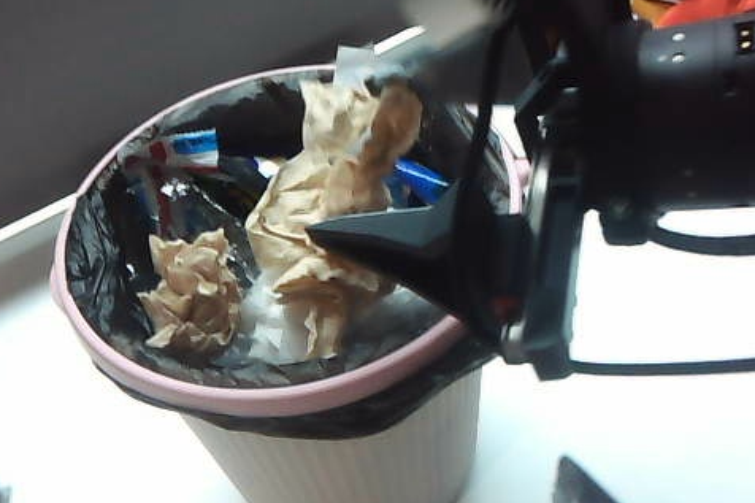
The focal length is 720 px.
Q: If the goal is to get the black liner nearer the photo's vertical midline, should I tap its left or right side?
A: Left.
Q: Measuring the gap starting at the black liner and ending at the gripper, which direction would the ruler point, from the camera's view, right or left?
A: Right.
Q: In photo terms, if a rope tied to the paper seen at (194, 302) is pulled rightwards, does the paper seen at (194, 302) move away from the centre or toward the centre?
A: Toward the centre.
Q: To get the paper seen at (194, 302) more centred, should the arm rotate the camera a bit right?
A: No.
